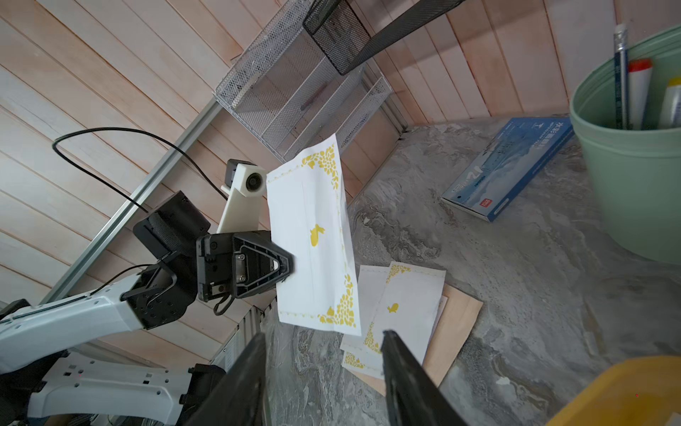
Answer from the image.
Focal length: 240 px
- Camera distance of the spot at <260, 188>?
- approximately 0.267m
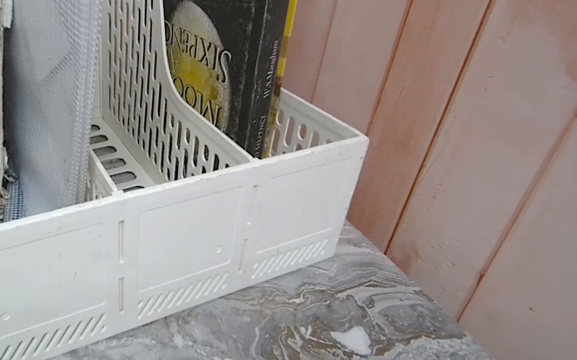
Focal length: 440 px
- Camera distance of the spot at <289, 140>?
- approximately 0.333m
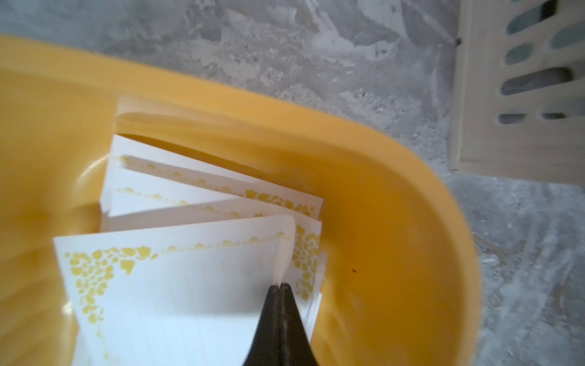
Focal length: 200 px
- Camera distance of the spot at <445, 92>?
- approximately 0.114m
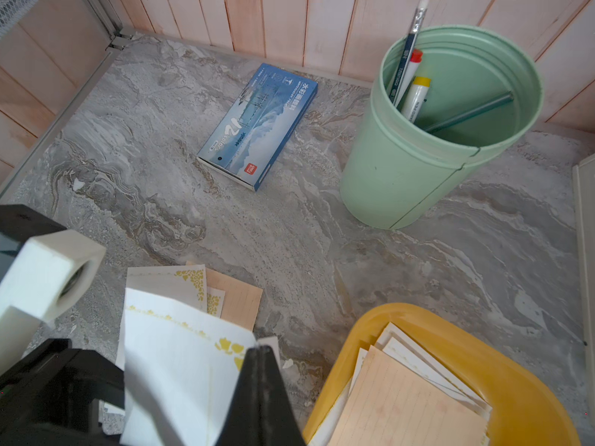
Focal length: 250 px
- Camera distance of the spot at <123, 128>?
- approximately 0.384m
